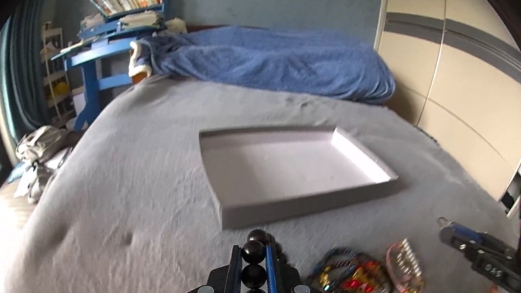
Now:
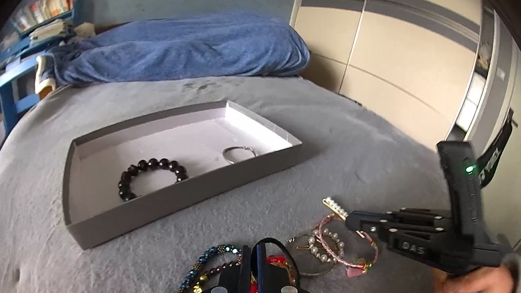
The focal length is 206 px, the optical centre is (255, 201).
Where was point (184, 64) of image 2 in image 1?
[281, 78]
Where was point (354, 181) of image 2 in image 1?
[429, 217]
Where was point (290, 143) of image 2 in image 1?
[389, 176]
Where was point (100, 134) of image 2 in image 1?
[226, 132]
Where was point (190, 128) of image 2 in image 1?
[305, 146]
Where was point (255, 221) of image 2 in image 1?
[362, 234]
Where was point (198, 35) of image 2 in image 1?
[293, 50]
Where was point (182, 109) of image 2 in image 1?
[299, 127]
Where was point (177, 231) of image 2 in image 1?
[308, 230]
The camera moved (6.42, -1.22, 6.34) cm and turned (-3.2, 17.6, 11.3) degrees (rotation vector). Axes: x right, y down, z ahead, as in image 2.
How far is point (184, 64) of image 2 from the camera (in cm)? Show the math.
Match in image 1: (281, 78)
Lens distortion: too large to triangulate
Depth by eye ~ 72.0 cm
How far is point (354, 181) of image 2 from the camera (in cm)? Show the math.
Match in image 1: (429, 217)
Lens distortion: too large to triangulate
Depth by eye ~ 29.4 cm
